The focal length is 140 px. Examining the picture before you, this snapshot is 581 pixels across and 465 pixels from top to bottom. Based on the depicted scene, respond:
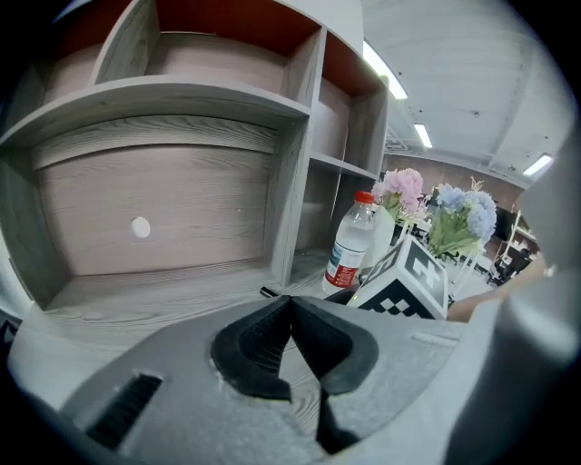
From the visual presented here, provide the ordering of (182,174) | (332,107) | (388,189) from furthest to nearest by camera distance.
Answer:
(332,107), (388,189), (182,174)

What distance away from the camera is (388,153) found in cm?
400.8

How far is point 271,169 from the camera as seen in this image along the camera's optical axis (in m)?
0.30

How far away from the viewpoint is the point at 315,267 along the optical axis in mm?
380

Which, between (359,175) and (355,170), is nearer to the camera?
(355,170)

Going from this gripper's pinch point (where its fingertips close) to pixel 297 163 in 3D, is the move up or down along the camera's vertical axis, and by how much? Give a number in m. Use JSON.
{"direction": "up", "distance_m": 0.163}

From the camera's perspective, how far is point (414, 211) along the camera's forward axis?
0.793 feet

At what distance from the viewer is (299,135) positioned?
0.648 feet

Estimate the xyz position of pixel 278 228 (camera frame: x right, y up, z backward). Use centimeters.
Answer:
(-2.6, 0.4, -29.0)

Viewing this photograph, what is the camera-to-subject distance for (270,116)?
0.19 m

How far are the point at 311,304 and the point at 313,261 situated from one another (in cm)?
32.6

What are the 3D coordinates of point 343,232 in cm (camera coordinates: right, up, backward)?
(9.6, -0.3, -23.8)

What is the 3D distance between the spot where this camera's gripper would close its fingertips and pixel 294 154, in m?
0.21

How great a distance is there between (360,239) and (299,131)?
0.21m

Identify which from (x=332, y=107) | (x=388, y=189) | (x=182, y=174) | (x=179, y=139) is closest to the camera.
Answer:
(x=179, y=139)

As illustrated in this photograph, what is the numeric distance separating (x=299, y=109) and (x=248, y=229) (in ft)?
0.91

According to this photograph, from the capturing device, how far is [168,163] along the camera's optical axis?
0.20 metres

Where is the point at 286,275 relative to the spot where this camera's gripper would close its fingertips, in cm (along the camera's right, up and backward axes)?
(-1.6, -4.4, -17.4)

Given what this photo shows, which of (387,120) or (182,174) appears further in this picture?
(387,120)

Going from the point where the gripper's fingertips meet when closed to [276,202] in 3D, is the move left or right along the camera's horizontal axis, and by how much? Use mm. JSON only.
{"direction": "left", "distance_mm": 38}

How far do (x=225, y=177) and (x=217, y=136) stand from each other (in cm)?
8.4

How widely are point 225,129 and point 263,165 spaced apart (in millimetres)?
112

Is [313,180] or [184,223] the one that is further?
[313,180]

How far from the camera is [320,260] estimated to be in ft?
1.37

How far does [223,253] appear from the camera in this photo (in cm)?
32.9

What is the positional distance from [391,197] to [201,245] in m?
0.45

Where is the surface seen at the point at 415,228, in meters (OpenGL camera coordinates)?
(2.341, 0.032, -2.050)
